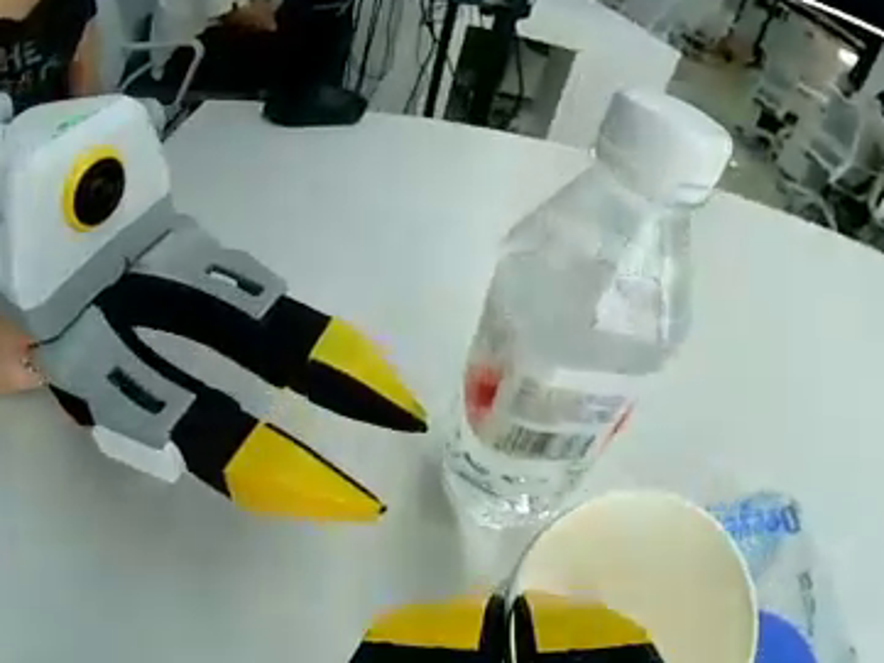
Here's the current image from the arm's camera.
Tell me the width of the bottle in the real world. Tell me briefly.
I'd say 2.2 in.

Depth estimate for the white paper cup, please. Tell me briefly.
5.4 in or so.

